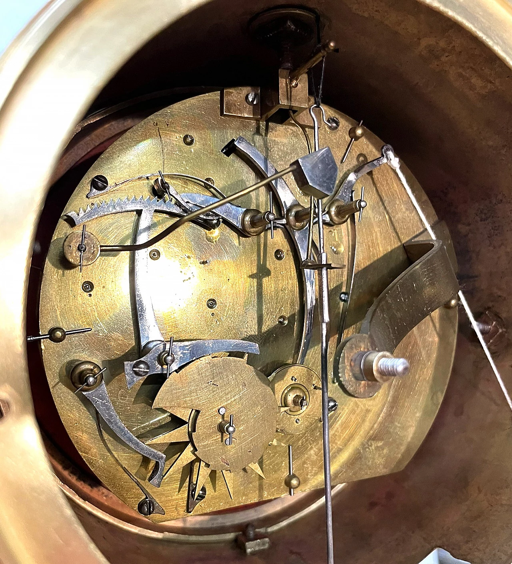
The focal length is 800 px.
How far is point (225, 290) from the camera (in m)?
0.188
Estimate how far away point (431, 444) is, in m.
0.208
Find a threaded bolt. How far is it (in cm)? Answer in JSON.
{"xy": [393, 367], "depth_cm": 17.9}
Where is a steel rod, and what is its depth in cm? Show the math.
Pixel: (197, 213)
Endpoints: (101, 251), (296, 166)
Span in pixels = √((296 − 101)² + (251 − 166)²) = 213 px
Real span ≈ 4.4 cm
Depth = focal length × real span / span in pixels = 800 × 4.4 / 213 = 16.5 cm
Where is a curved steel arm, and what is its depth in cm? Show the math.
Pixel: (296, 235)
Endpoints: (242, 137), (305, 357)
Span in pixels = √((305 − 242)² + (357 − 137)²) = 229 px
Real span ≈ 5.5 cm
Depth = focal length × real span / span in pixels = 800 × 5.5 / 229 = 19.2 cm
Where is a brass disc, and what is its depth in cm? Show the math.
Pixel: (235, 402)
Endpoints: (188, 365), (261, 454)
Span in pixels = √((261 − 188)² + (454 − 365)²) = 115 px
Real span ≈ 2.5 cm
Depth = focal length × real span / span in pixels = 800 × 2.5 / 115 = 17.4 cm
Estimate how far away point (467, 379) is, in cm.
20.9
